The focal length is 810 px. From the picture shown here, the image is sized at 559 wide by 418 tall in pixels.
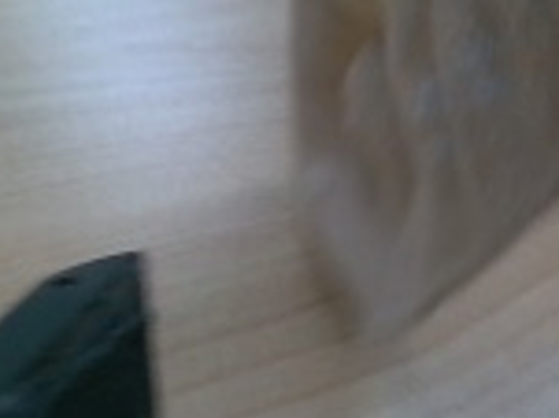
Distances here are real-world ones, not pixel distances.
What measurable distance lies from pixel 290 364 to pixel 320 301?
0.017 m

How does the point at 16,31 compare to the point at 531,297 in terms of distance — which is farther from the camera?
the point at 16,31

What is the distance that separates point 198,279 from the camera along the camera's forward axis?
0.550ft

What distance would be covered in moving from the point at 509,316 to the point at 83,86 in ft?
0.390

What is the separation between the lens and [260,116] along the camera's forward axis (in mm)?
208

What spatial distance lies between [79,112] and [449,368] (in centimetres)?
10.8

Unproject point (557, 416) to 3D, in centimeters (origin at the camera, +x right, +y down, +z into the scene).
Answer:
(5.4, 4.0, 14.7)

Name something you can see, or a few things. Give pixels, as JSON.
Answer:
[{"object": "sock", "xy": [475, 68]}]

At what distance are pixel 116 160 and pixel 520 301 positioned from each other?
0.316 feet

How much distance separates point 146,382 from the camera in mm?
93

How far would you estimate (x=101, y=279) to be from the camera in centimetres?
9.2

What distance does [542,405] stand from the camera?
149 mm

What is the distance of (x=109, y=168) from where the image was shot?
0.190 m

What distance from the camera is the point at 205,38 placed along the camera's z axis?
0.230 metres

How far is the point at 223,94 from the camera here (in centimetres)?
21.3

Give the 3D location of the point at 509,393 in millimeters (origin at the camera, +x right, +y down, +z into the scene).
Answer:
(45, 36, 150)
